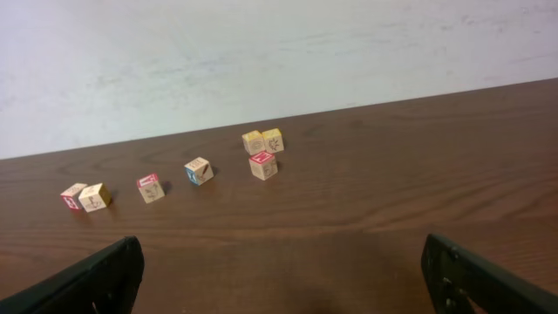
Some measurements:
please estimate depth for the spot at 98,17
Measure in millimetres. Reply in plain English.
Somewhere near 540 mm.
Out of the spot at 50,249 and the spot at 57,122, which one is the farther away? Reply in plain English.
The spot at 57,122 is further.
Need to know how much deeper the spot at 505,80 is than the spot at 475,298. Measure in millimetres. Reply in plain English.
It's 482 mm farther away.
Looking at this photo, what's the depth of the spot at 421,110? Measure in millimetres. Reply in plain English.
Close to 530 mm.
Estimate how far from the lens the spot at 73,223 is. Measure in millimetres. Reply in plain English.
Maybe 422 mm.
